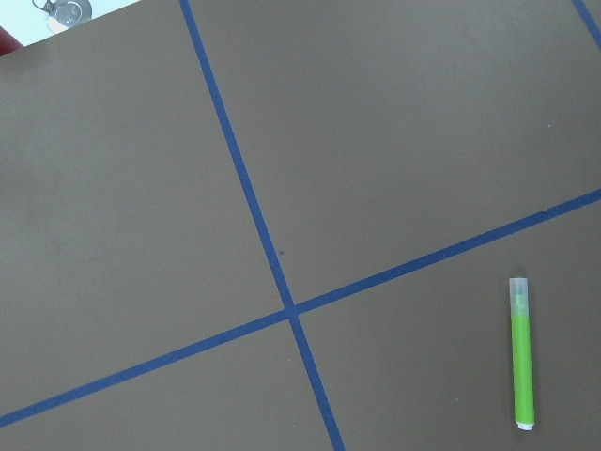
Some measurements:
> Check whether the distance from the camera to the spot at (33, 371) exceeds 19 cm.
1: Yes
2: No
1
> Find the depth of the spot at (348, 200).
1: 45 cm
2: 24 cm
1
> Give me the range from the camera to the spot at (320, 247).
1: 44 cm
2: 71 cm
1
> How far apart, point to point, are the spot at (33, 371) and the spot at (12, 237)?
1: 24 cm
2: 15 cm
2
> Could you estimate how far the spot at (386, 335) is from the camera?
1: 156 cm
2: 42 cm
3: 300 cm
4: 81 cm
2
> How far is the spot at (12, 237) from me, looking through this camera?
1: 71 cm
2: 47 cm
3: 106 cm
2
